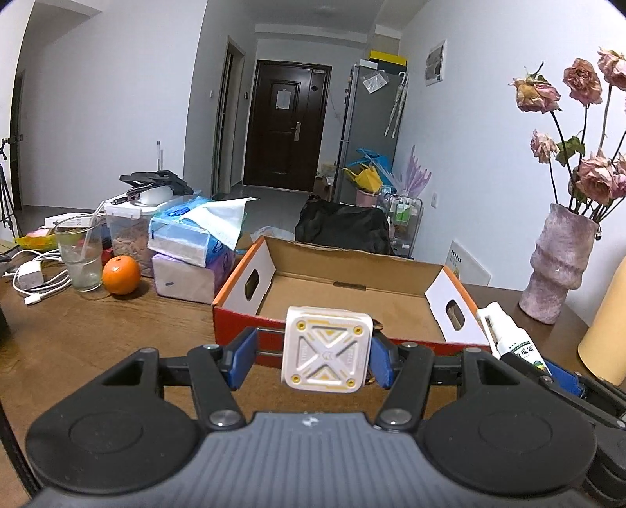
**Question:** In terms of distance to the camera, which is greater: the spot at pixel (x=540, y=248) or the spot at pixel (x=381, y=66)? Answer in JSON.
**Answer:** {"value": "spot at pixel (x=381, y=66)"}

**Question:** the depth at the spot at pixel (x=349, y=254), in m? Answer in JSON.
**Answer:** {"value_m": 0.48}

**Question:** the camera and the spot at pixel (x=165, y=194) more than 0.22 m apart? Answer in JSON.
**Answer:** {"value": true}

**Question:** Which is closer to the camera if you compare the spot at pixel (x=270, y=210) and the spot at pixel (x=302, y=110)? Answer in JSON.
**Answer:** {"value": "spot at pixel (x=270, y=210)"}

**Question:** How far away from the viewer does the spot at pixel (x=324, y=43) sit, in m? Answer in JSON.
**Answer:** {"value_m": 3.57}

**Question:** Distance between the spot at pixel (x=302, y=110) and the spot at pixel (x=349, y=254) please
Report lengths in m. Answer in JSON.
**Answer:** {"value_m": 4.28}

